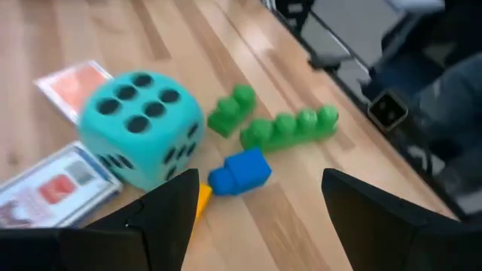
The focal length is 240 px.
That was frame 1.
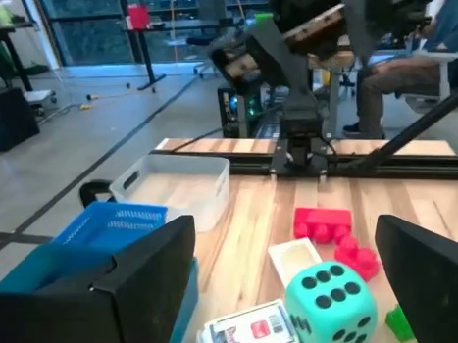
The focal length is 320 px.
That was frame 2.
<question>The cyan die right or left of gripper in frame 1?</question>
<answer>Left.</answer>
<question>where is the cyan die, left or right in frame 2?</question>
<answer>Right.</answer>
